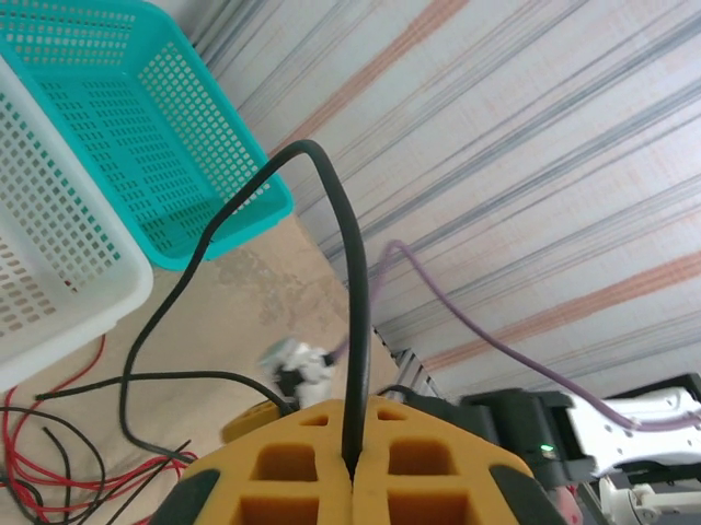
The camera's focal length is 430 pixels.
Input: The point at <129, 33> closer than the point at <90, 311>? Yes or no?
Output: no
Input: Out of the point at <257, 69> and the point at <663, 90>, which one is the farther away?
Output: the point at <257, 69>
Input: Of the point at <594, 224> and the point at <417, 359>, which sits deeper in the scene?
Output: the point at <417, 359>
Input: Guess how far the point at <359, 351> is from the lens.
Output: 7.5 cm
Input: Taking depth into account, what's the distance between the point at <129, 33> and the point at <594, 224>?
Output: 73.8 cm
